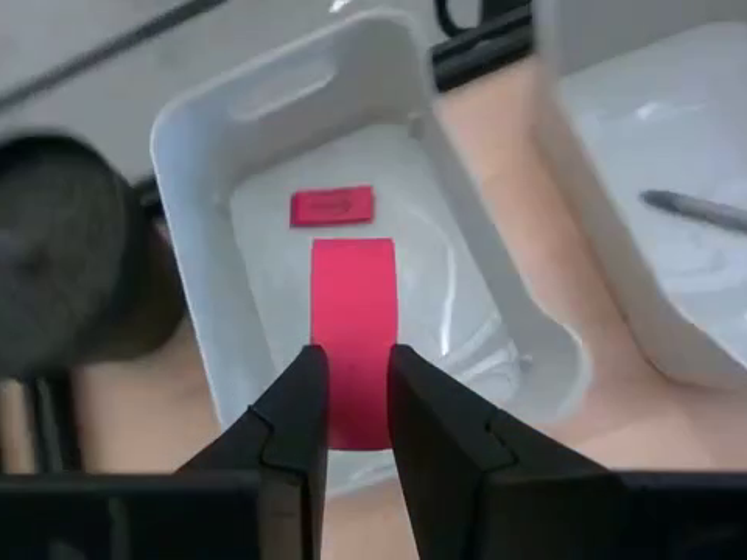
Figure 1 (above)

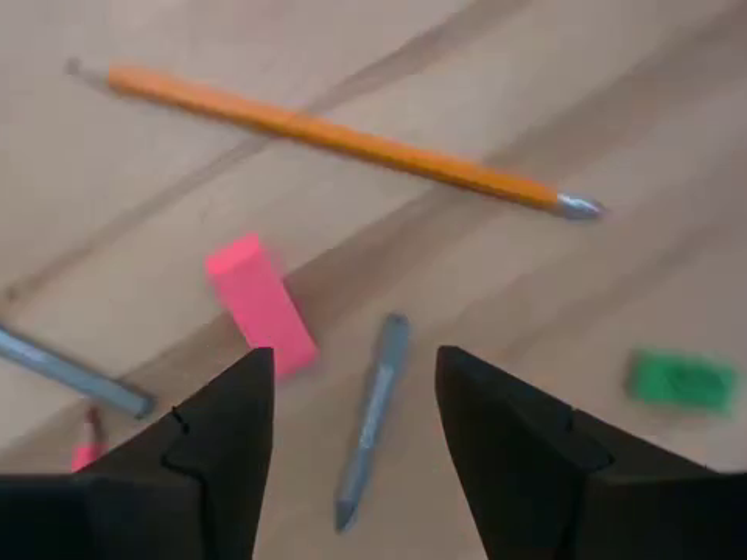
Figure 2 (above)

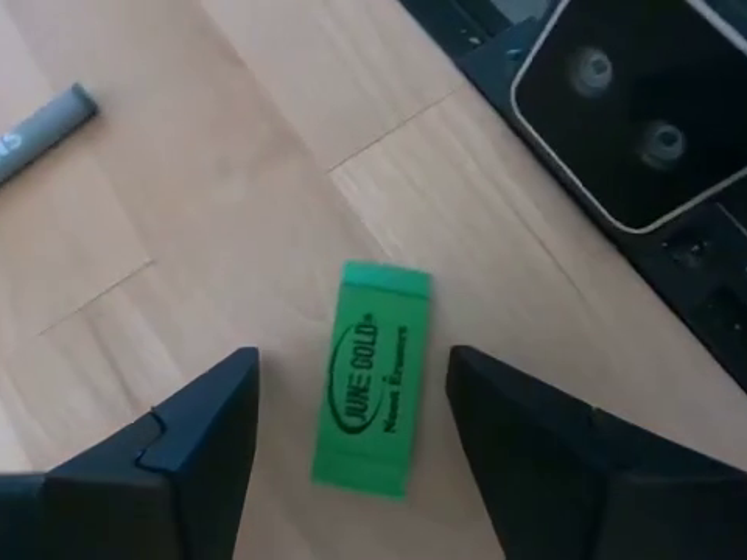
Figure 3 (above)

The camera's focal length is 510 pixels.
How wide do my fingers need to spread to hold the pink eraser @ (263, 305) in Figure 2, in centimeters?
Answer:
approximately 2.1 cm
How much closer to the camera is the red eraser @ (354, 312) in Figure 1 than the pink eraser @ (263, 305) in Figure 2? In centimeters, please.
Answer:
7.4 cm
